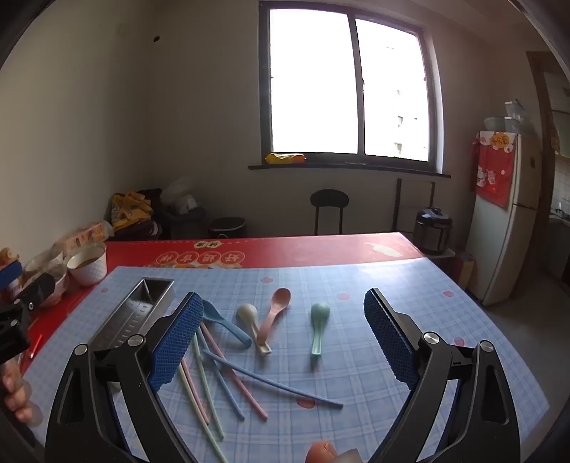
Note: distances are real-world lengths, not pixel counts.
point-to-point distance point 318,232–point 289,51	1.33 m
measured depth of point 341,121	1.36 m
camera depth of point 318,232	1.45 m
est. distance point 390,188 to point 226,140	1.16 m
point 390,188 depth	1.39 m
